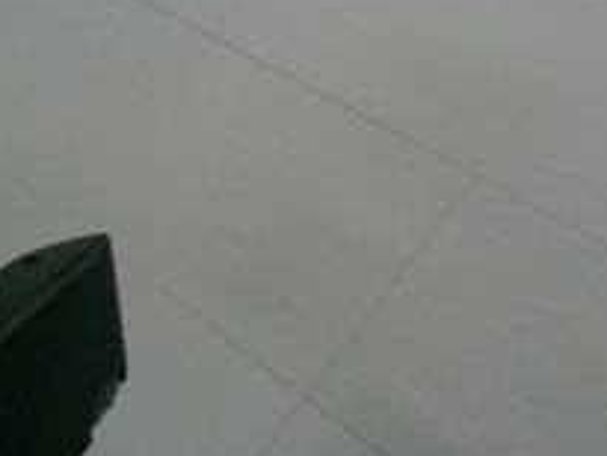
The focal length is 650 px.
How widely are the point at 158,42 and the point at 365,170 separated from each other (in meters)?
0.110

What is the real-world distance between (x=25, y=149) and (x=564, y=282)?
0.203 metres

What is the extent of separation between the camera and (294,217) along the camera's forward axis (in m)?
0.221

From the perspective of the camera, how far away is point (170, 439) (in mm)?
194

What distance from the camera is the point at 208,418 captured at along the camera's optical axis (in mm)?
195

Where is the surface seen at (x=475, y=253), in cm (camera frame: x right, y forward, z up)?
(5.5, 20.2, -0.8)

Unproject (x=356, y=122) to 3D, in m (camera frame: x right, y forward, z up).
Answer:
(0.020, 0.235, 0.039)

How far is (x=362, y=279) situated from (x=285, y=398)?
4.4 centimetres

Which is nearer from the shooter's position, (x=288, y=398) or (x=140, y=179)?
(x=288, y=398)

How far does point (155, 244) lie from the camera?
227 mm

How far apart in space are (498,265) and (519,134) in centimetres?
5.1

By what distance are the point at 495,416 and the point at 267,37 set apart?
6.74 inches

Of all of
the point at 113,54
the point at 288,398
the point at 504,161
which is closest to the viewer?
the point at 288,398

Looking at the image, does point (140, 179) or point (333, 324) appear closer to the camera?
point (333, 324)

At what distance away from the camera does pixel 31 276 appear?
82 millimetres

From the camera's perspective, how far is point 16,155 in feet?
0.847

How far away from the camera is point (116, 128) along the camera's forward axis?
255mm

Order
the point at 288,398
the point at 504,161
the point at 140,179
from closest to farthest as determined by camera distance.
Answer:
the point at 288,398, the point at 504,161, the point at 140,179

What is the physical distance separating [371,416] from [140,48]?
178 millimetres

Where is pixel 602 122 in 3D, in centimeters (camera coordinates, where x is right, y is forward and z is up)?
(10.5, 21.5, 3.7)

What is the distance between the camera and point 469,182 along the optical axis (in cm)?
21.5

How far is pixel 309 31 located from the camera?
261 mm

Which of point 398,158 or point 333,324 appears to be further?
point 398,158
